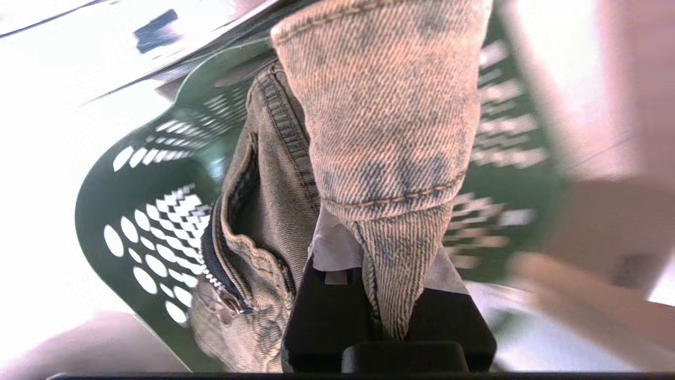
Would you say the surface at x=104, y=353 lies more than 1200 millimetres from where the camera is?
no
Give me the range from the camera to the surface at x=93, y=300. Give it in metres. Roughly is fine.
0.52 metres
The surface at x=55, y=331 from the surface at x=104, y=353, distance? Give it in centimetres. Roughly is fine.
8 centimetres
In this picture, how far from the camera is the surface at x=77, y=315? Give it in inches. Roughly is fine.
20 inches
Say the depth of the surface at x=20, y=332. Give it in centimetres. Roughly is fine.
50 centimetres
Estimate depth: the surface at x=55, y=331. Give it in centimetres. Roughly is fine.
51 centimetres
